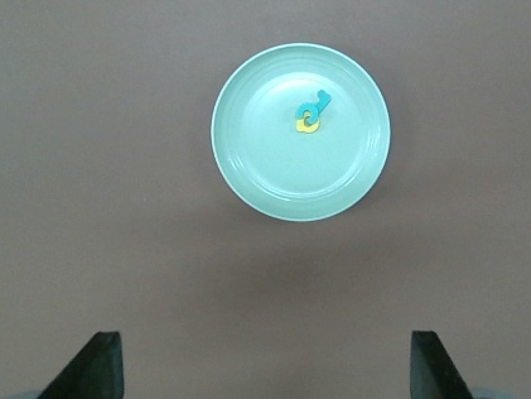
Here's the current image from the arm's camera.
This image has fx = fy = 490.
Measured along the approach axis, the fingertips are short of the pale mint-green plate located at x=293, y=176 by 0.40 metres.
